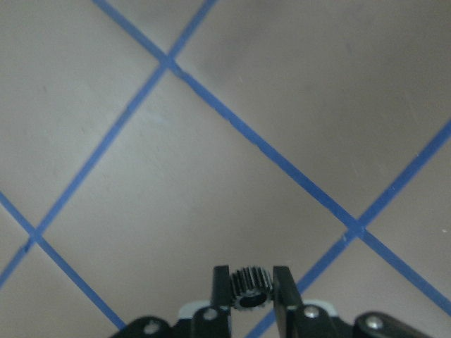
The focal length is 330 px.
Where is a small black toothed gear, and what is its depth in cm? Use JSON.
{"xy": [251, 282], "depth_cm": 15.2}
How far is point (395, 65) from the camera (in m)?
0.284
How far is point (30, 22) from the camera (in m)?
0.362
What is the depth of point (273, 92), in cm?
30.7
